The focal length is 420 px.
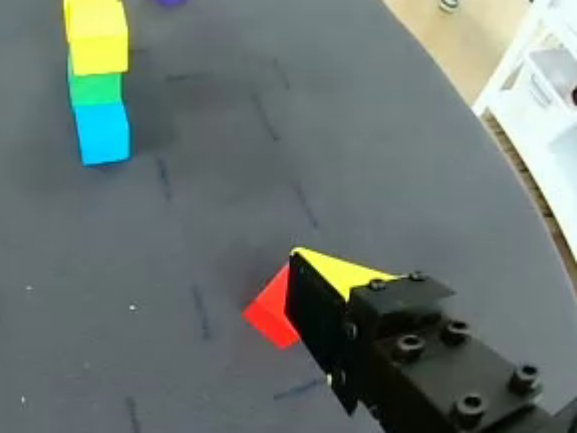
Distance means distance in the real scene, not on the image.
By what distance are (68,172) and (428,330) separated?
23.0cm

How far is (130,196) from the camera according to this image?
239mm

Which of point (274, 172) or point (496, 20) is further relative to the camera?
point (496, 20)

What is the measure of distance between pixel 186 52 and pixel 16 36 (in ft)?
0.492

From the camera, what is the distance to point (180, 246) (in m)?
0.234

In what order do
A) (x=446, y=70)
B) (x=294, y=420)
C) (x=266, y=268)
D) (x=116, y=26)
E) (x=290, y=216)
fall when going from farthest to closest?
(x=446, y=70)
(x=290, y=216)
(x=266, y=268)
(x=294, y=420)
(x=116, y=26)

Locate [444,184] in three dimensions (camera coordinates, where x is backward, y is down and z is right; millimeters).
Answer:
(-310, -17, 121)

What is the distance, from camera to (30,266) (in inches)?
7.90

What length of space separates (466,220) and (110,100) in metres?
0.259

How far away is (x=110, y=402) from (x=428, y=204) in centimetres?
23.5

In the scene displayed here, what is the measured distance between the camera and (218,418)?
0.196m

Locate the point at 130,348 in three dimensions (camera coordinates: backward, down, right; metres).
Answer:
(-0.199, 0.071, -0.074)

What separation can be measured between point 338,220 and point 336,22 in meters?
0.219

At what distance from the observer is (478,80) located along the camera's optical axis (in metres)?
1.718

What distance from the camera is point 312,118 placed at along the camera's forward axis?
30.8 cm

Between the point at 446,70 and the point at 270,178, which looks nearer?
the point at 270,178

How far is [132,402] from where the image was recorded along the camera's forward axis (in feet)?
0.613

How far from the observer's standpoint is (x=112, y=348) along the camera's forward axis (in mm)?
196

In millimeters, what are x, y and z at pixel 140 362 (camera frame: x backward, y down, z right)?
(-198, 77, -68)

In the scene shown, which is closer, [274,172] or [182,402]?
[182,402]

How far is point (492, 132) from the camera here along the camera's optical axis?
152.0 cm

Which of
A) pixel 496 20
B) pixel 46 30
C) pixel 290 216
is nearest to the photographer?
pixel 290 216

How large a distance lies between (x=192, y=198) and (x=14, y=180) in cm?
11.2
